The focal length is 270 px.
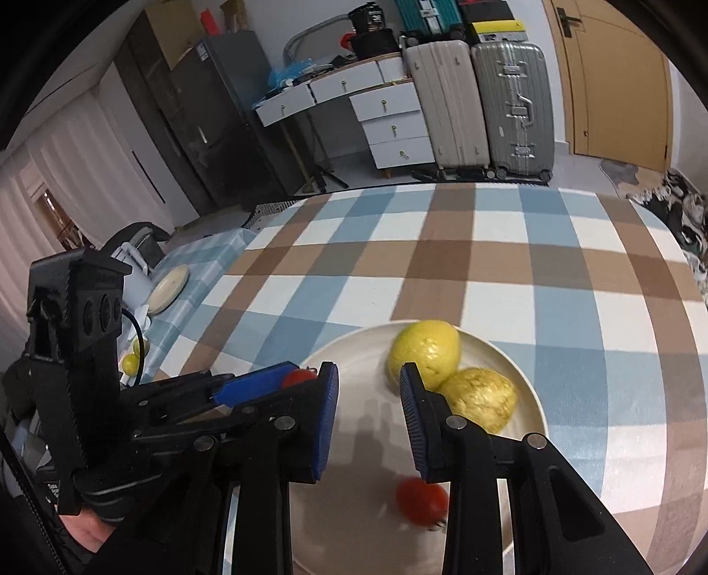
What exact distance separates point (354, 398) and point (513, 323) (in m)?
0.16

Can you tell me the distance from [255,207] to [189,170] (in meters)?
1.12

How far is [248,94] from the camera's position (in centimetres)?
162.1

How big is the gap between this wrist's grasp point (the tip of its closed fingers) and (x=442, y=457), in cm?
6.2

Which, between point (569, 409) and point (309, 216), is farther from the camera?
point (309, 216)

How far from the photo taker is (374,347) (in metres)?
0.25

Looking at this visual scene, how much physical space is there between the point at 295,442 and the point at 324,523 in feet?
0.53

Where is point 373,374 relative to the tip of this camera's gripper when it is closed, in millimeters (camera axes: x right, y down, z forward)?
(5, 26, 112)

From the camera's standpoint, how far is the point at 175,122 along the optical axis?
1888 mm

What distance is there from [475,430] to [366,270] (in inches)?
11.12

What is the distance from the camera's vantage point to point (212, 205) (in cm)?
286.5

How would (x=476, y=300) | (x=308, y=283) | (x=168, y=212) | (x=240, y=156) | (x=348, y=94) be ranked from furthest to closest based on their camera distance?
(x=168, y=212) → (x=240, y=156) → (x=348, y=94) → (x=308, y=283) → (x=476, y=300)

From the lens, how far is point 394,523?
150mm

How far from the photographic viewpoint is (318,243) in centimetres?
42.6

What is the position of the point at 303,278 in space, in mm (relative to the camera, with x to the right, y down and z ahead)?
(-89, -37, 375)

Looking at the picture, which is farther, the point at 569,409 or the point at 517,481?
the point at 569,409

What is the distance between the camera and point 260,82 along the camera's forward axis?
5.517 feet

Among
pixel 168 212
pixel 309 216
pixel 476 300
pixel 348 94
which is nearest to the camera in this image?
pixel 476 300

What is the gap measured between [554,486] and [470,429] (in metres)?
0.04

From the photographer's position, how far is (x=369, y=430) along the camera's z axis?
20.7 centimetres

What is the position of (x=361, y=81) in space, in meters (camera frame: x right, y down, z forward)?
(-0.032, -1.384, 1.256)

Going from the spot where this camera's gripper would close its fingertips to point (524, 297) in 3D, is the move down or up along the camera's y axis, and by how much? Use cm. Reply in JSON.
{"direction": "up", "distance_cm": 4.5}

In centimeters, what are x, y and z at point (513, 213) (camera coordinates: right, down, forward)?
(20.9, -13.0, 33.0)

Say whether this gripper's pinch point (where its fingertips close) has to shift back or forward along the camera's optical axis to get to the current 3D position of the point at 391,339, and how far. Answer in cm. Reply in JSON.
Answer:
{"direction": "forward", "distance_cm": 11.4}

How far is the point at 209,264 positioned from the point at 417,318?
31.61 inches

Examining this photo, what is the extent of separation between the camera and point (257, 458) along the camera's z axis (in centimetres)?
5.7

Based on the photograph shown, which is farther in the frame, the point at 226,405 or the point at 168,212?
the point at 168,212
